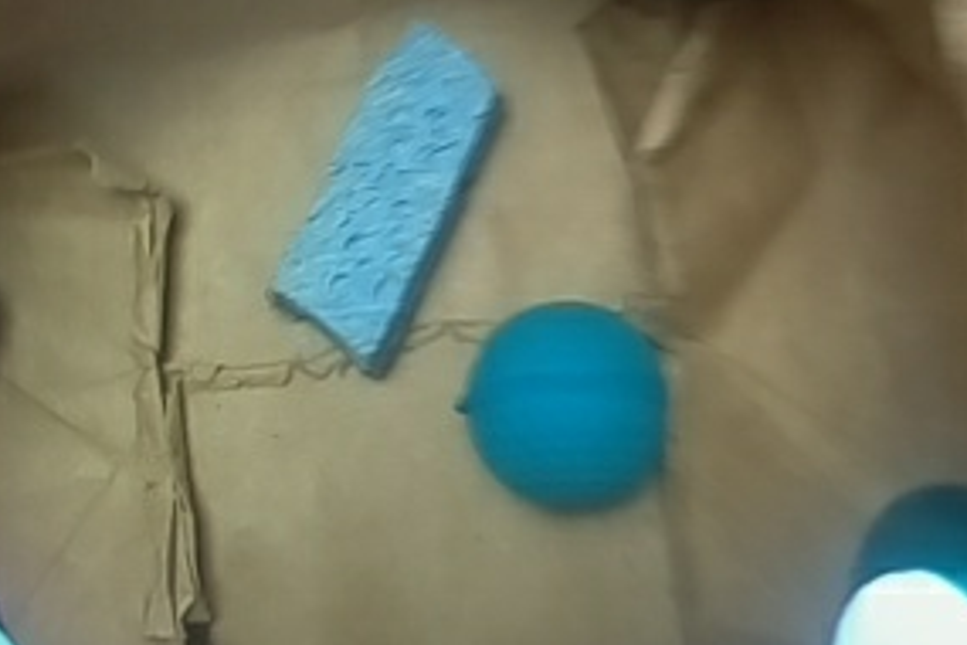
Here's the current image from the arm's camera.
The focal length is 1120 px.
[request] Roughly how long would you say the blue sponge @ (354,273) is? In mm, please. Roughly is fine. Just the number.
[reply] 65
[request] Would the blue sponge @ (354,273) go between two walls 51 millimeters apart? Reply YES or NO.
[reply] YES.
